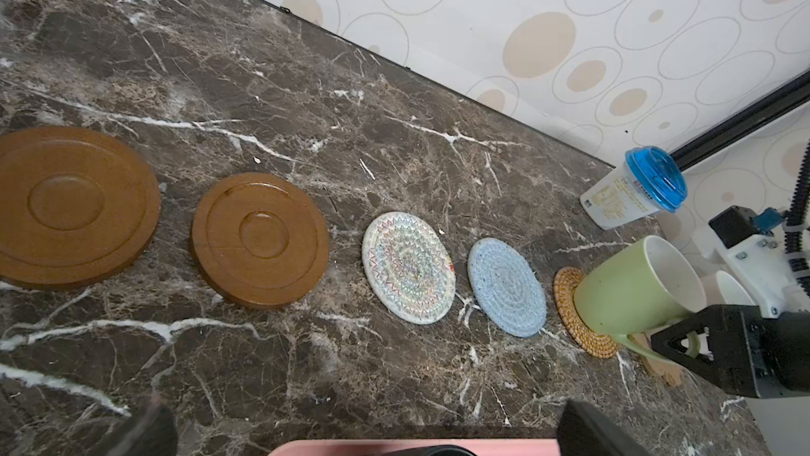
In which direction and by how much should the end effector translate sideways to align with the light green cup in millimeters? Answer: right 273
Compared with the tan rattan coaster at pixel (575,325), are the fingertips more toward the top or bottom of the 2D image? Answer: bottom
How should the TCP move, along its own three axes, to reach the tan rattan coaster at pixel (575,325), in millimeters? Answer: right 243, down 235, forward 283
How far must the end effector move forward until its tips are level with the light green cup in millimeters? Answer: 269
